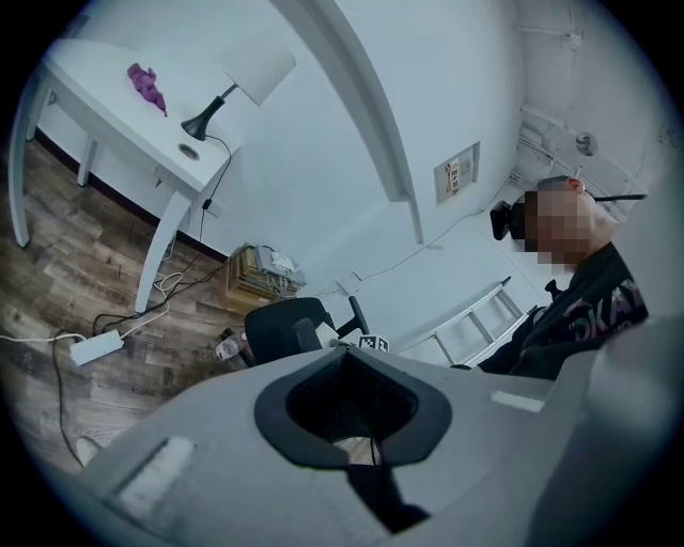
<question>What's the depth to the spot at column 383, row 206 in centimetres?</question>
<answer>123.6 cm</answer>
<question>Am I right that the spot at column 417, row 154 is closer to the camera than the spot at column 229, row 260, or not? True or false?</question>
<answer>true</answer>
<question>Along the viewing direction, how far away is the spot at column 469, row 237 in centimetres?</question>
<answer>148.4 cm</answer>
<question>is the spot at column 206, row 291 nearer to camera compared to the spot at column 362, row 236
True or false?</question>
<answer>true</answer>
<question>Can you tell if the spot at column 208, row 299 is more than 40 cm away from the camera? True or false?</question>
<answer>true</answer>
